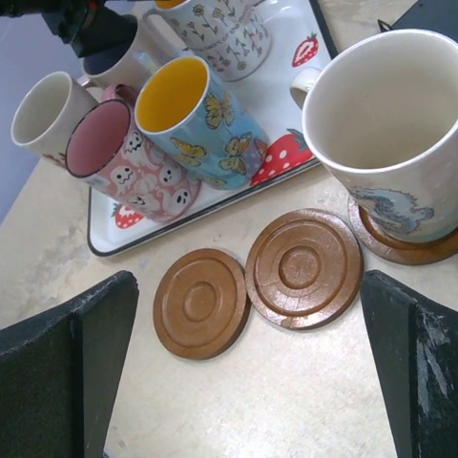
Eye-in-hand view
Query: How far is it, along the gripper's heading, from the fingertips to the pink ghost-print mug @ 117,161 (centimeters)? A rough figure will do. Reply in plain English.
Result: Measured along the approach axis, the fingertips are short of the pink ghost-print mug @ 117,161 by 20 cm.
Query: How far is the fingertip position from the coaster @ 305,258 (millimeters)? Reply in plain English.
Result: Straight-line range from the fingertips to the coaster @ 305,258: 226 mm.
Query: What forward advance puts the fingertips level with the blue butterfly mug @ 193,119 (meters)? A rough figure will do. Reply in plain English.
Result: The axial distance from the jaws to the blue butterfly mug @ 193,119 is 0.21 m.
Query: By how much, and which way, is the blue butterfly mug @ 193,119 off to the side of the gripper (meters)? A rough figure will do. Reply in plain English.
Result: Lining my fingers up with the blue butterfly mug @ 193,119 takes a sideways move of 0.05 m to the left.
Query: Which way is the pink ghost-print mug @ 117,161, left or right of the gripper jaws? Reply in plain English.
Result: Aligning the TCP with the pink ghost-print mug @ 117,161 requires a shift to the left.
